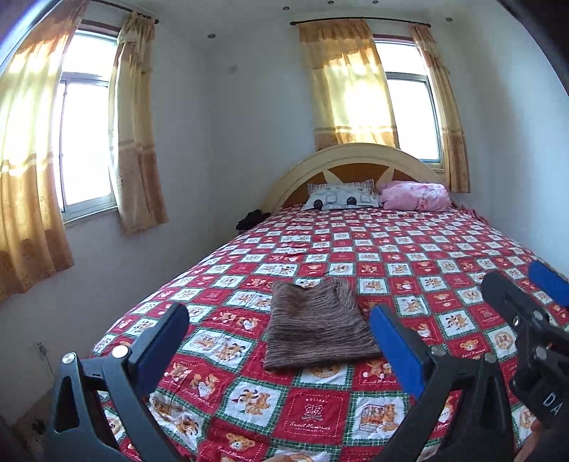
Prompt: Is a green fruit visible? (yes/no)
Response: no

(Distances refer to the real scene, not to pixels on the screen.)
Prompt: Can you estimate how far point 276,211 is from point 251,132?
Response: about 85 cm

Prompt: At what distance from the camera does the bed near 409,256 appear?
Response: about 68 cm

Prompt: Is it point 385,174 or the folded garment that's farther from the camera?
Response: point 385,174

